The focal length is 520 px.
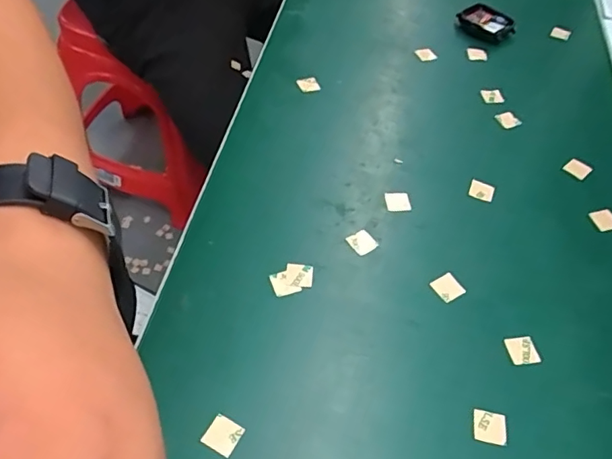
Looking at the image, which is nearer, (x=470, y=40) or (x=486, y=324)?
(x=486, y=324)

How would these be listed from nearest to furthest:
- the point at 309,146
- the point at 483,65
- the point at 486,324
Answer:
the point at 486,324, the point at 309,146, the point at 483,65

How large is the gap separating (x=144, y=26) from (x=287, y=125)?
547 millimetres

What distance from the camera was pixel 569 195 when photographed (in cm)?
36.9

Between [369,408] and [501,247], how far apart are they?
0.14 meters

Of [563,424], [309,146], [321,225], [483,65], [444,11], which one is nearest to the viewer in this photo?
[563,424]

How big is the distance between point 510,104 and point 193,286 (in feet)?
0.95

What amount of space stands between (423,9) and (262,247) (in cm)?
33.5

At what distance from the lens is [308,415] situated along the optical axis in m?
0.26

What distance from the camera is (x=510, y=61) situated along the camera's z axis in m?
0.46

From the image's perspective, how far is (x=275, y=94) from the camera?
0.41m

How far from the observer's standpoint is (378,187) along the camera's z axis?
13.86 inches

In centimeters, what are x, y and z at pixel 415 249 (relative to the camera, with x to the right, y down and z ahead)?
(6.6, 1.2, 31.8)

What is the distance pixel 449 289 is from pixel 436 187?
8.4cm

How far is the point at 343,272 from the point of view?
0.31 meters

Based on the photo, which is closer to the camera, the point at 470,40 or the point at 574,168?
the point at 574,168

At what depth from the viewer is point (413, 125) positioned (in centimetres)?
39.3

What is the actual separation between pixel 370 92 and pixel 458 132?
0.243 feet

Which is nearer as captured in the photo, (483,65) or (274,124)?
(274,124)

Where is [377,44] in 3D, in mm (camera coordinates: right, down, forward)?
(63, -162, 468)

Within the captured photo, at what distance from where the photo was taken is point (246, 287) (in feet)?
0.98

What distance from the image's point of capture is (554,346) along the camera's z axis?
0.29 meters

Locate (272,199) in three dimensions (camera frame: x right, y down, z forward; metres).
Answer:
(-0.022, -0.020, 0.341)
